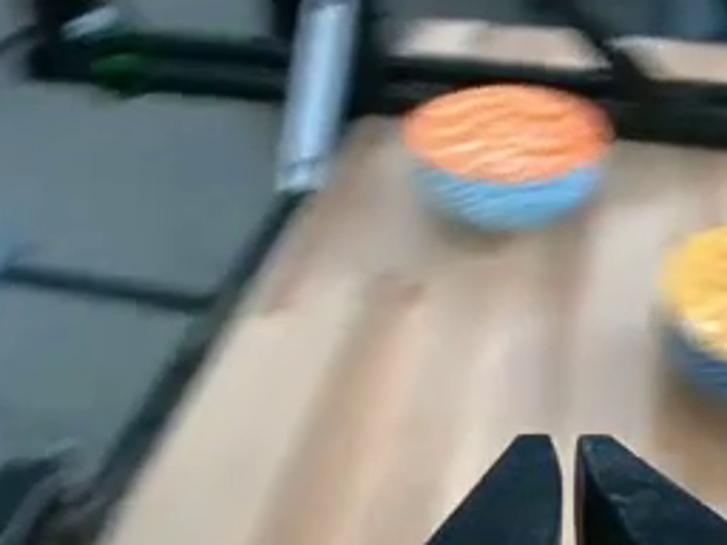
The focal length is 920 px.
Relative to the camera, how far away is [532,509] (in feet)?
0.27

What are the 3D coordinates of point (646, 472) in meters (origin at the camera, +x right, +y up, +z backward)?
(0.029, -0.020, -0.090)

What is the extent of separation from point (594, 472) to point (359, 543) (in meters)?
0.33

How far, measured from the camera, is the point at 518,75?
2.424 ft

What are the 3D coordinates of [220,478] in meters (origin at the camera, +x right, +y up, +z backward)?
(-0.065, -0.096, -0.441)

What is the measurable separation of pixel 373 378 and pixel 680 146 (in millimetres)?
326

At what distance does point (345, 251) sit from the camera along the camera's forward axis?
0.59 metres

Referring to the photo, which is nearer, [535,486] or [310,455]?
[535,486]

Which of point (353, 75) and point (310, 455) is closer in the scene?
point (310, 455)

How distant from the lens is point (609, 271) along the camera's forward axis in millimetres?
552

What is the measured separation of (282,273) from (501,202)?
0.14 meters

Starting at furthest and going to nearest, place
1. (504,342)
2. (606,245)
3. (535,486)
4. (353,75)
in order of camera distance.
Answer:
(353,75) > (606,245) > (504,342) > (535,486)

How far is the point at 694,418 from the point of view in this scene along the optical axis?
445 mm

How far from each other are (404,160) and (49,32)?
0.30 meters

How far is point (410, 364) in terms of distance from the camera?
497 mm

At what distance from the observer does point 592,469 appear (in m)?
0.09

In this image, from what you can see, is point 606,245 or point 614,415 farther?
point 606,245

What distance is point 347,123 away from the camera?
726 mm

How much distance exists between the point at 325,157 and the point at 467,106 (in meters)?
0.11

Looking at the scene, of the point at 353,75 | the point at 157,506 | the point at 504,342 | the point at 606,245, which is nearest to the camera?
the point at 157,506

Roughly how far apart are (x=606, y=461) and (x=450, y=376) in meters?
0.39

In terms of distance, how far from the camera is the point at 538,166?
0.56m

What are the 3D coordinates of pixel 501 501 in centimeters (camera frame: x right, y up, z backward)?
(1.3, -2.1, -8.5)
